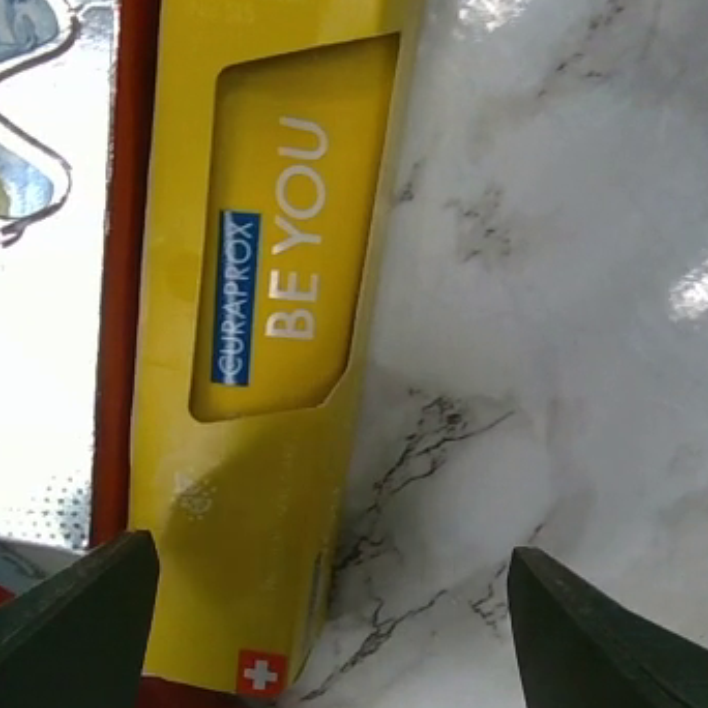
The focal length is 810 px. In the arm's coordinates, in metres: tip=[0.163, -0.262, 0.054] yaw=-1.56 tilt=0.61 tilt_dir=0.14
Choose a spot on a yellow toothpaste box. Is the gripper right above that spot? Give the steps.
Yellow toothpaste box: at (286, 54)
Where the gripper would land: (336, 536)
Offset right in the image ≈ -0.005 m
Offset up in the image ≈ 0.087 m
Image right, in the arm's axes = (cos(yaw), sin(yaw)) = (cos(-1.56), sin(-1.56)) = (0.011, -1.000)
Image up, in the arm's axes = (-sin(yaw), cos(yaw)) = (1.000, 0.011)
Move = offset right · image right + offset up · image up = -0.005 · (0.011, -1.000) + 0.087 · (1.000, 0.011) = (0.087, 0.006) m
Target = tip + move = (0.163, -0.262) + (0.087, 0.006) = (0.250, -0.256) m
Distance to move = √(0.087² + 0.006²) = 0.087 m
Lined up (within 0.02 m)? 0.087 ≥ 0.02, so no
